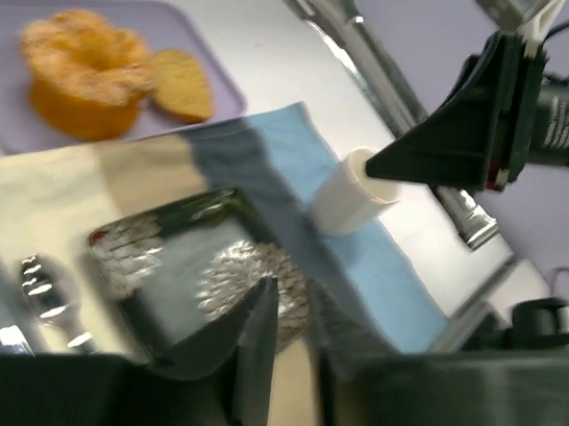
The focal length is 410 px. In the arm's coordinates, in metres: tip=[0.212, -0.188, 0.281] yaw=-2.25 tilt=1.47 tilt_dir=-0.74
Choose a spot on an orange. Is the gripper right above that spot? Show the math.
Orange: at (82, 73)
Going straight down, the gripper lands at: (148, 407)
Offset right in the image ≈ -0.130 m
Offset up in the image ≈ 0.279 m
Image right, in the arm's axes = (cos(yaw), sin(yaw)) = (cos(-2.25), sin(-2.25)) = (-0.628, -0.778)
Image up, in the arm's axes = (-sin(yaw), cos(yaw)) = (0.778, -0.628)
Move = offset right × image right + offset up × image up = -0.130 × (-0.628, -0.778) + 0.279 × (0.778, -0.628) = (0.299, -0.074) m
Goal = tip + move = (0.212, -0.188) + (0.299, -0.074) = (0.511, -0.262) m
Distance to move = √(0.299² + (-0.074)²) = 0.308 m
Lined up (within 0.02 m)? 0.308 ≥ 0.02, so no
